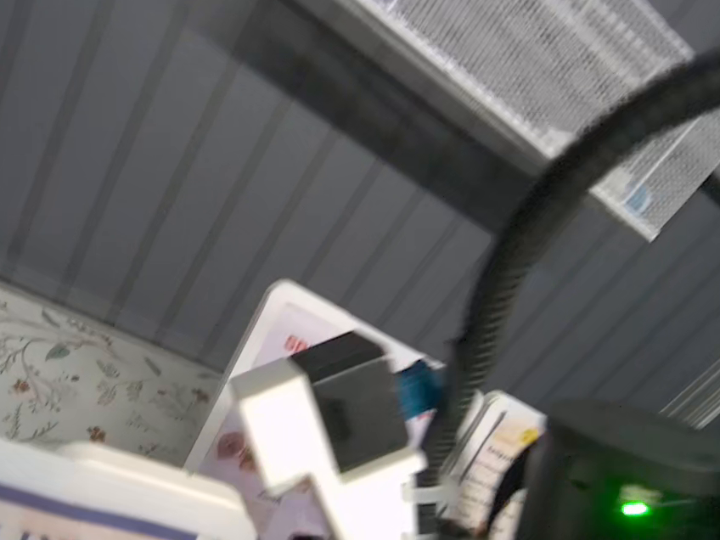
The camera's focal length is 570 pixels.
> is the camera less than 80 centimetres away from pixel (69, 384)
Yep.
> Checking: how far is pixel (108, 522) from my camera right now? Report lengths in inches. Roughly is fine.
5
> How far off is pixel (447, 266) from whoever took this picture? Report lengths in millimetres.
684
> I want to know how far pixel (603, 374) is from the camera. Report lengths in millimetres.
836
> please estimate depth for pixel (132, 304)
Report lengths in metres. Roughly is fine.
0.58
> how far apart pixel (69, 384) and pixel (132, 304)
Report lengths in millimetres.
153
